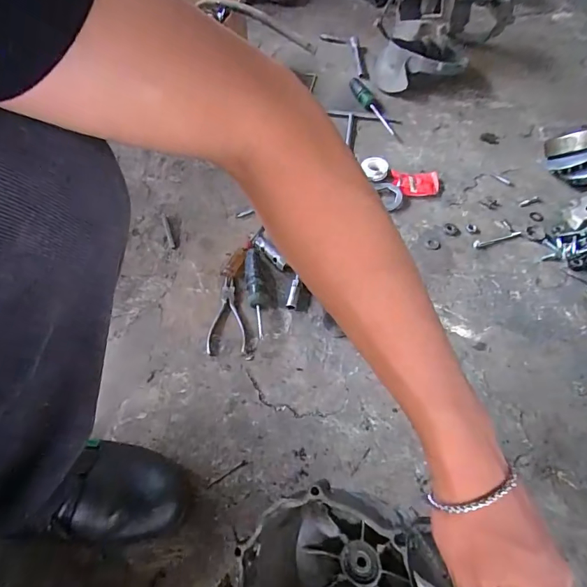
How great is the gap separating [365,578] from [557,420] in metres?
0.318

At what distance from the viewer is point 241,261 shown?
2.132 feet

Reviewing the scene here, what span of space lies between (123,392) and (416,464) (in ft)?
1.249

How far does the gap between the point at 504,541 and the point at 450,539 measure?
0.030 metres

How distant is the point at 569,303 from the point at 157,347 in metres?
0.615

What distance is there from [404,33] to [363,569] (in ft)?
3.479

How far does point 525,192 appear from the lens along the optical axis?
767 mm

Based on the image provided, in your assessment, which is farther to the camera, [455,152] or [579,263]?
[455,152]

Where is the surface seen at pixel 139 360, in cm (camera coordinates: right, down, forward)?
(-21.3, 9.3, 56.5)

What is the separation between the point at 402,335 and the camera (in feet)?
0.742

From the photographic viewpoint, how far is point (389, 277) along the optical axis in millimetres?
222

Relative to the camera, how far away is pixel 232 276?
0.635 m

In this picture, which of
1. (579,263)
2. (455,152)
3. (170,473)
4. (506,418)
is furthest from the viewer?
(455,152)

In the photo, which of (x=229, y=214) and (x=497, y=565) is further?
(x=229, y=214)

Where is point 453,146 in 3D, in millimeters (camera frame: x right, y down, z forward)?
(327, -301, 838)

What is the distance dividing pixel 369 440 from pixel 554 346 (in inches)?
12.22

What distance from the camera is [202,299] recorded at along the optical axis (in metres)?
0.623

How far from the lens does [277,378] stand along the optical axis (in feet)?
1.826

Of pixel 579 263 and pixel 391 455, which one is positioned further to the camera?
pixel 579 263

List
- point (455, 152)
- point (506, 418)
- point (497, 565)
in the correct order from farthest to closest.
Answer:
point (455, 152) → point (506, 418) → point (497, 565)

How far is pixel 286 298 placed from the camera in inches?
24.25

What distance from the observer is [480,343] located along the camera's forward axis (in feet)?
1.944

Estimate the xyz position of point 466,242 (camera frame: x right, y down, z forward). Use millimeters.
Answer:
(291, -85, 689)
